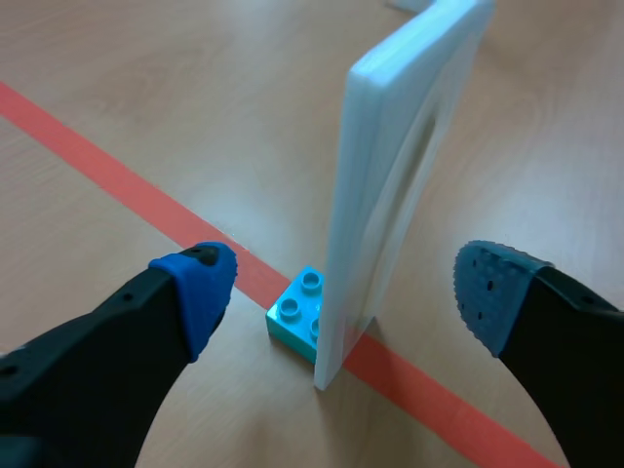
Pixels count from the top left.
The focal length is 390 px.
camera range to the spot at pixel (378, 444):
15.6 centimetres.
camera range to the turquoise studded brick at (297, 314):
16.2 centimetres.
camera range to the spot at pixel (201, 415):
15.8 centimetres.
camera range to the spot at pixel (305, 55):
31.2 centimetres.
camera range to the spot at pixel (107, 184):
22.4 centimetres.
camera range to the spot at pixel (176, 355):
10.0 centimetres.
